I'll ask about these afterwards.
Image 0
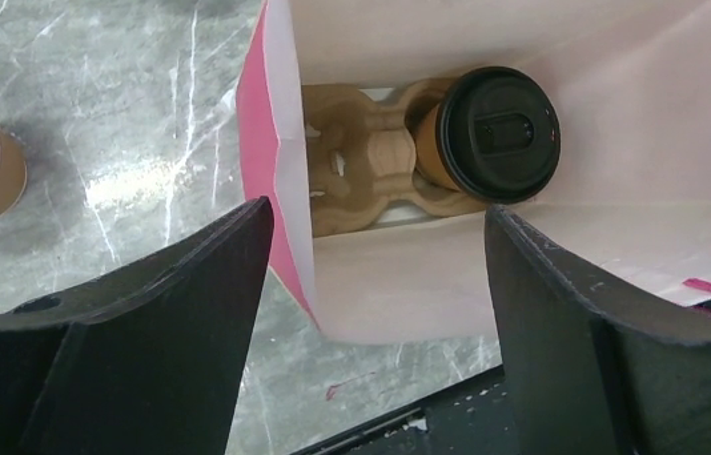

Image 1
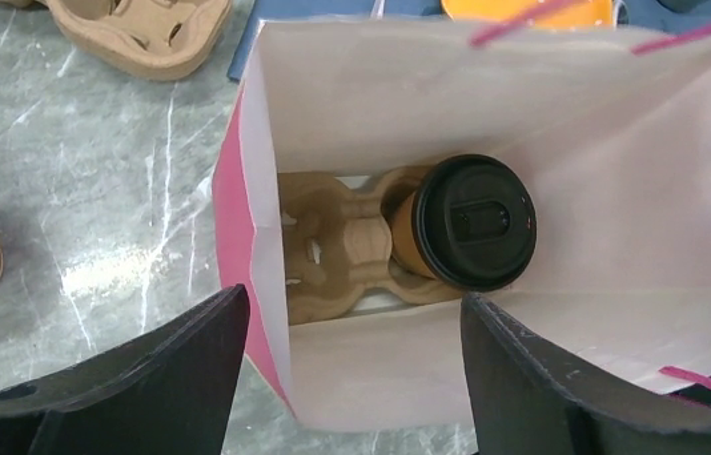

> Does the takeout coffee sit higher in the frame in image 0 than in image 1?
yes
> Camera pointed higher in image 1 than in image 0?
yes
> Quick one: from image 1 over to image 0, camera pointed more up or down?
down
